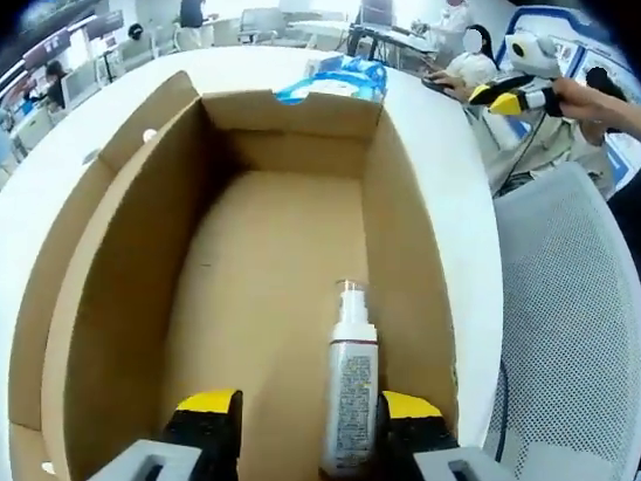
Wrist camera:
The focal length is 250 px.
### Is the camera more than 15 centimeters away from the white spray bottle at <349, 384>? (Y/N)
N.

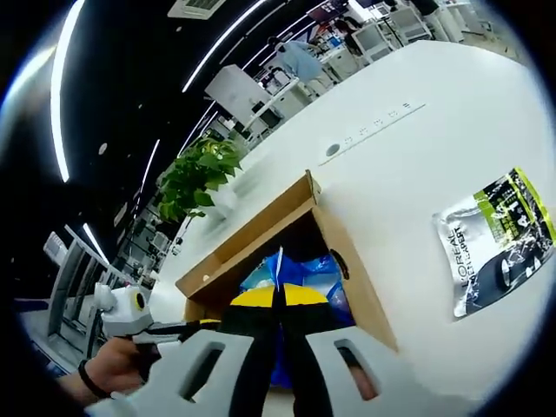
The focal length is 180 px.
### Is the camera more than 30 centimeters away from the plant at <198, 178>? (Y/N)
Y.

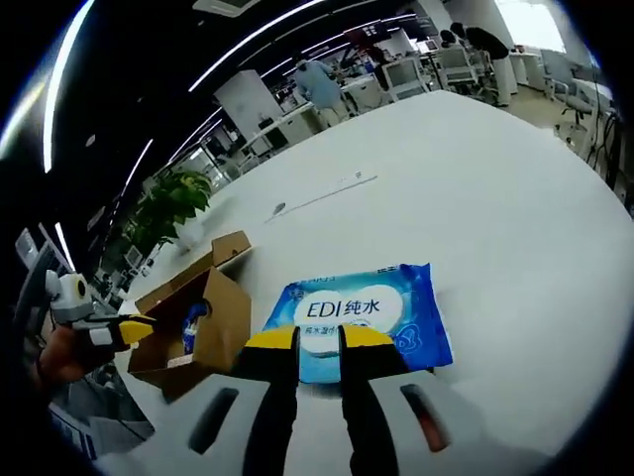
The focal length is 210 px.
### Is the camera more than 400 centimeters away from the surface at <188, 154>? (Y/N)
Y.

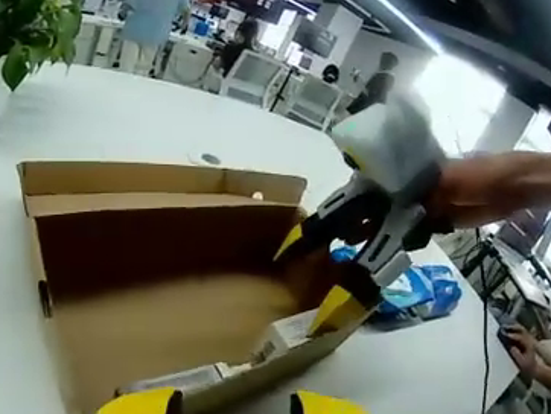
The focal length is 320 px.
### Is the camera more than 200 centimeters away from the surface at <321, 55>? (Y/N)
Y.

